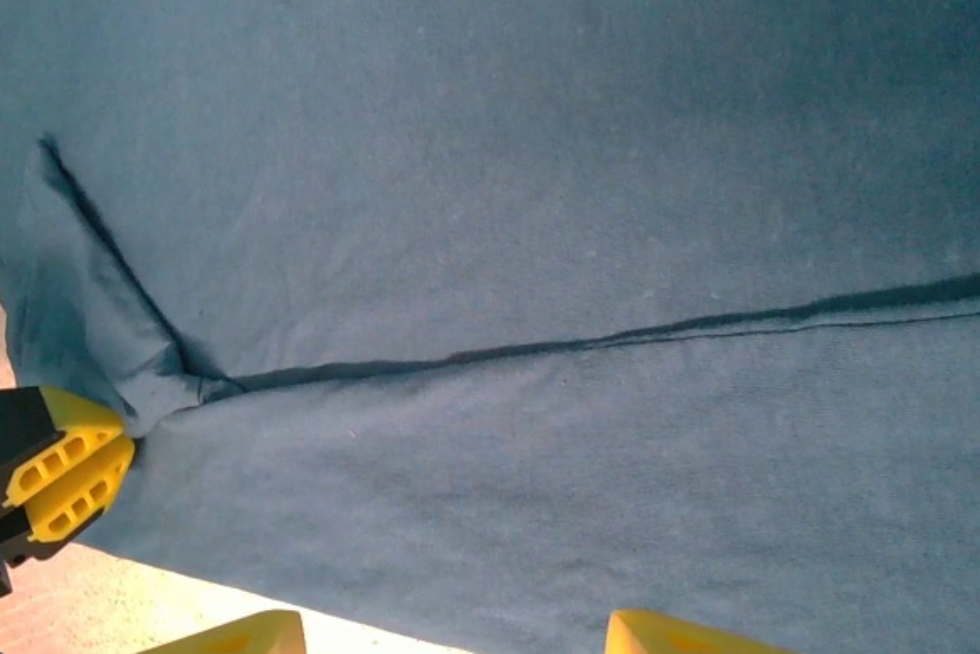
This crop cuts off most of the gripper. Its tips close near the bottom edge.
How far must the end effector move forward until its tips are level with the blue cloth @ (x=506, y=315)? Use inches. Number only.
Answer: 5.1
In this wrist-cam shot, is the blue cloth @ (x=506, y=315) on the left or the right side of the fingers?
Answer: right
